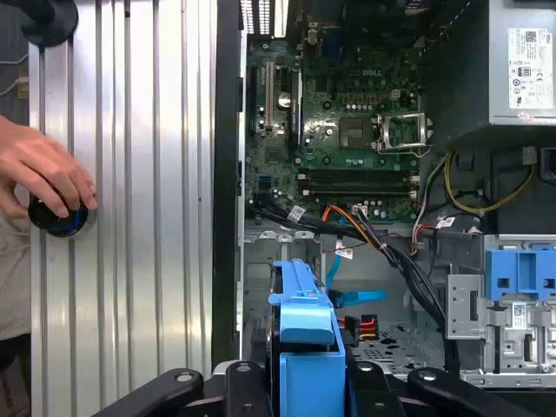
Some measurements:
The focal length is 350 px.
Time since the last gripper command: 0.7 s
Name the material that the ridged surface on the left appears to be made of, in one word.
Metal

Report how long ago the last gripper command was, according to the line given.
0.7 s ago

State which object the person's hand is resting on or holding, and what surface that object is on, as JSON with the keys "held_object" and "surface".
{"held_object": "round black object", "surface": "ridged silver metal surface"}

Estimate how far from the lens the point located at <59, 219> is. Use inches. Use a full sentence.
Looking through the camera, the point located at <59, 219> is about 16.8 in away.

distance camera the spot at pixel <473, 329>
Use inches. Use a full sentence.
The spot at pixel <473, 329> is at a depth of 12.5 in.

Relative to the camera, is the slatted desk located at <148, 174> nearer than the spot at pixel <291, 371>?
No.

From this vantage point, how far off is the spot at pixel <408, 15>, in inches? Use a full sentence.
The camera depth at the spot at pixel <408, 15> is 14.7 in.

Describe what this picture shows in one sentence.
A blue and black robotic gripper is held over an open desktop computer case with a green motherboard and bundled wires, while a person's hand rests on a ridged metal surface at the left.

